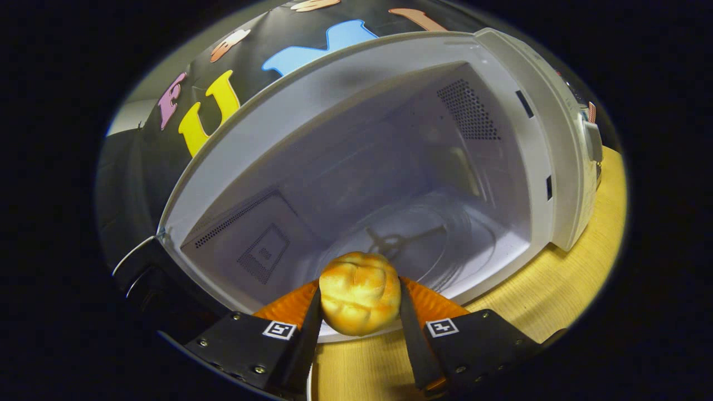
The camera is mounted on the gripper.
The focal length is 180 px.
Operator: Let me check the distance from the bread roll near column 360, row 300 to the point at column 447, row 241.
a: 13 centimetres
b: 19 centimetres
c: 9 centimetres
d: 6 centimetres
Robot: a
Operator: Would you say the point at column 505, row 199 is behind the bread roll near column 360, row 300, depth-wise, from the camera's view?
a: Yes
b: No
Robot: a
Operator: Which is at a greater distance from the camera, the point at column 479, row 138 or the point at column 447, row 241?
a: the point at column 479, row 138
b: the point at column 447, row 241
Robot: b
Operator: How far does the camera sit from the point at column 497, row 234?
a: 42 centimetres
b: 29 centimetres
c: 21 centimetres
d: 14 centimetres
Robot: d
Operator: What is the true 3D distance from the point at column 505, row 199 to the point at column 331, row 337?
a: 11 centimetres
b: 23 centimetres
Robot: b
